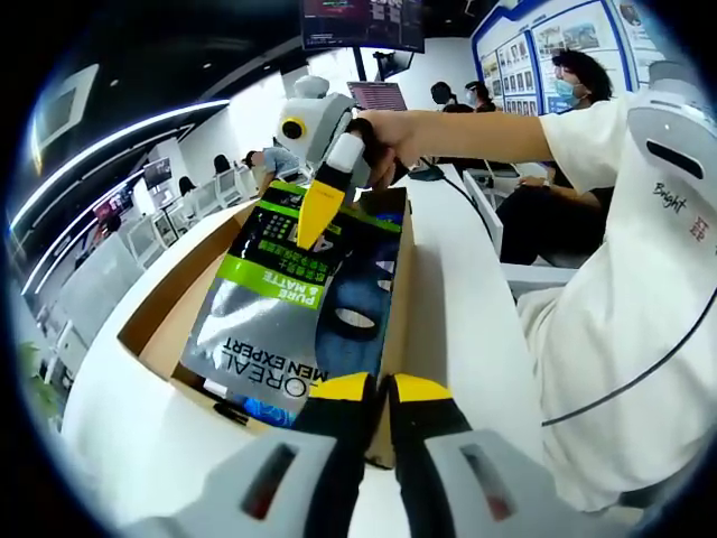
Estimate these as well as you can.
**depth from camera for the surface at 420,421**
69 mm

**depth from camera for the surface at 490,312**
227 mm

**depth from camera for the surface at 514,354**
181 mm

**depth from camera for the surface at 561,327**
193 mm

**depth from camera for the surface at 495,141**
261 mm

**depth from camera for the surface at 393,314**
155 mm

**How far does the surface at 426,80 lie from the point of view of this shot?**
2892 mm

